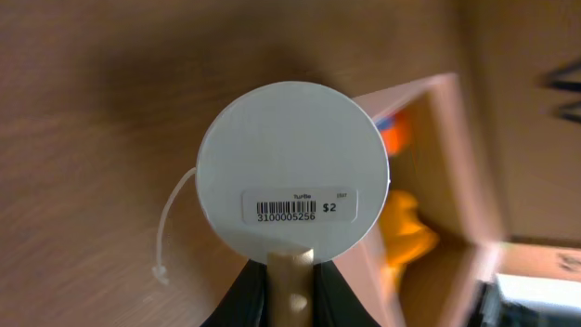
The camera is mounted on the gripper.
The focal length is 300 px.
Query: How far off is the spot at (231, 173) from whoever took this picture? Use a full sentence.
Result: In camera coordinates, the spot at (231, 173) has a depth of 7.9cm.
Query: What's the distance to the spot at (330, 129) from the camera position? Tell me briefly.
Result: The camera depth at the spot at (330, 129) is 7.8cm.
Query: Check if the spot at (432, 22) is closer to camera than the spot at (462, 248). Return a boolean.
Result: false
